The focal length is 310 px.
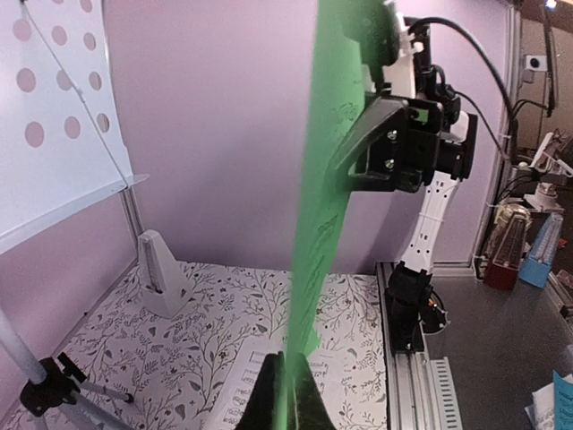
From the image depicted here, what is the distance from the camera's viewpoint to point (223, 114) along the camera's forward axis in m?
0.710

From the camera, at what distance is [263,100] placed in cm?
68.1

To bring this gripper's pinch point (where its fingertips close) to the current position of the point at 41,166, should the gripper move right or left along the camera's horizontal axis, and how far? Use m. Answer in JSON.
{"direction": "left", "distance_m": 0.177}

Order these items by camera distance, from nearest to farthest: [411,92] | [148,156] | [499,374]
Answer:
[411,92]
[499,374]
[148,156]

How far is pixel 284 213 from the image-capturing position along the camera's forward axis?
31.53 inches

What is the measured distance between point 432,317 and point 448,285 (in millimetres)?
139

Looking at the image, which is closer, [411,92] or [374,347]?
[411,92]

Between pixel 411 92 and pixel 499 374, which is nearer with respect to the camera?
pixel 411 92

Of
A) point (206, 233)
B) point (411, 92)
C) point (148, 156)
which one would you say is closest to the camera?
point (411, 92)

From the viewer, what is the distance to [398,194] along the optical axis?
2.392 ft

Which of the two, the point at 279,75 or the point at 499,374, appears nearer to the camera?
the point at 499,374

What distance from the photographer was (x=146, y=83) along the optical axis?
70.2cm

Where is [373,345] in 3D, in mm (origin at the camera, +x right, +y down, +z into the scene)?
(183, 274, 564)

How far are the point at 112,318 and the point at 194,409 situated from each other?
342 mm

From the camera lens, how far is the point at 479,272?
719 mm

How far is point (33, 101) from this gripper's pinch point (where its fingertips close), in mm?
238

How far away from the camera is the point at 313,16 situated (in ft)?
1.895

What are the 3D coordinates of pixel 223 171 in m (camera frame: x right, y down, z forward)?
(-0.157, -0.102, 0.778)

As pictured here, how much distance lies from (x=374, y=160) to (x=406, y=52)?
117mm

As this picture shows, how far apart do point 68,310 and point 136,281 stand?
21.7cm

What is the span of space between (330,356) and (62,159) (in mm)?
552

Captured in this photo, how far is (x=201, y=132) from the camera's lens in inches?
29.11

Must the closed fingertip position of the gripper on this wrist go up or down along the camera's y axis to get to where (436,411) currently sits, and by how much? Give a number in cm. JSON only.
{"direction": "down", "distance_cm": 29.5}

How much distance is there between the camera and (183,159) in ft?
2.562

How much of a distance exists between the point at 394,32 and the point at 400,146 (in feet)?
0.257

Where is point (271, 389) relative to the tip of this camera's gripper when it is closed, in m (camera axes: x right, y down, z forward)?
(-0.004, -0.005, -0.023)

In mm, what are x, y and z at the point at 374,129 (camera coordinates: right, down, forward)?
(53, -48, 170)
